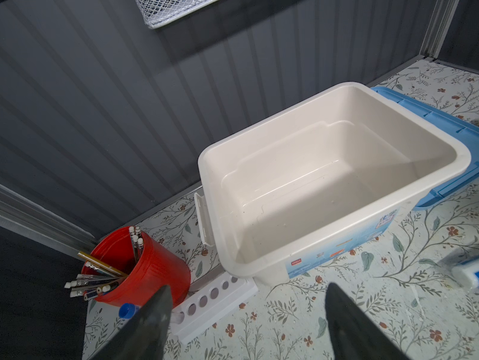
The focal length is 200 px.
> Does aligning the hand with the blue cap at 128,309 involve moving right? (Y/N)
N
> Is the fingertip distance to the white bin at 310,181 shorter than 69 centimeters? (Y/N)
Y
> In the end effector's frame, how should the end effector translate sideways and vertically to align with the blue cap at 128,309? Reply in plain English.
To line the gripper up with the blue cap at 128,309 in its own frame, it should move 0.144 meters left and 0.155 meters down.
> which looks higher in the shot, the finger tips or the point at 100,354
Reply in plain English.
The finger tips are higher in the shot.
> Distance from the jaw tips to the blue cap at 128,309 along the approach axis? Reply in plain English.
The remaining forward travel before the fingers are even with the blue cap at 128,309 is 0.094 meters.
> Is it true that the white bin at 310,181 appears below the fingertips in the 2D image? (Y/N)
N.
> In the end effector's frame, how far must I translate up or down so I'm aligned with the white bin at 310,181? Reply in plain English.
The TCP, moving up or down in the end effector's frame to center on the white bin at 310,181, needs to go 0.128 meters down.
